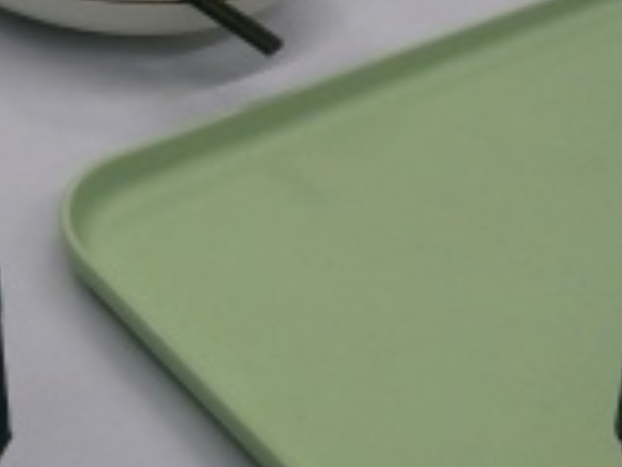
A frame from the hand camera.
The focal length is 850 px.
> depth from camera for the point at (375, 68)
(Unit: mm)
Its depth is about 338 millimetres.
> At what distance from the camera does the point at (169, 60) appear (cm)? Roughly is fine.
Looks like 33 centimetres.
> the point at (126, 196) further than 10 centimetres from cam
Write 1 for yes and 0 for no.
1
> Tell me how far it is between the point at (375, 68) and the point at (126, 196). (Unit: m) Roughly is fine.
It comes to 0.12 metres.
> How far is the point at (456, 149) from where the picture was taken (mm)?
It's roughly 322 millimetres from the lens.
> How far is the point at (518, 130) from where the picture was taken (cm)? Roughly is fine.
The depth is 34 centimetres.
